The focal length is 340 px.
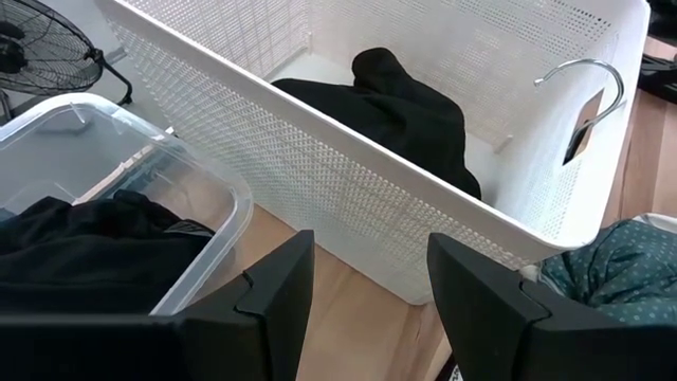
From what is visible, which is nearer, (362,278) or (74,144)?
(74,144)

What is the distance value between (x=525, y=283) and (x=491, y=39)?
48.2cm

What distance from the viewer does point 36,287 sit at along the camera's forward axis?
0.739 feet

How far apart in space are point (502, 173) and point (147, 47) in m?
0.458

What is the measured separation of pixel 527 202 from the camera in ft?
1.020

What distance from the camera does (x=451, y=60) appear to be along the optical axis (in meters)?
0.511

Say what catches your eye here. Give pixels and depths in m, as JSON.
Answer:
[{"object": "white basket", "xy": [349, 180], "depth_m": 0.259}]

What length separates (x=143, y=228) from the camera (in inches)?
12.06

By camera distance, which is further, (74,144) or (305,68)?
(305,68)

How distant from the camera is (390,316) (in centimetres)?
40.0

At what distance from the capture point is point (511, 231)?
19.4 centimetres

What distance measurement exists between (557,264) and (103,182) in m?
0.528

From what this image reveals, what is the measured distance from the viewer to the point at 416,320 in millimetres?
405

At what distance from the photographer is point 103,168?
13.38 inches

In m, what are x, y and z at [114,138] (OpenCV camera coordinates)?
(-0.206, -0.050, 0.308)

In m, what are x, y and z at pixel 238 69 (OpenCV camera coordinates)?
(-0.069, -0.083, 0.229)

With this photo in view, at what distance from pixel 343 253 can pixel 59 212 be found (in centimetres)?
26.8

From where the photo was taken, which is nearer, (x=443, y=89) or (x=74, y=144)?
(x=74, y=144)
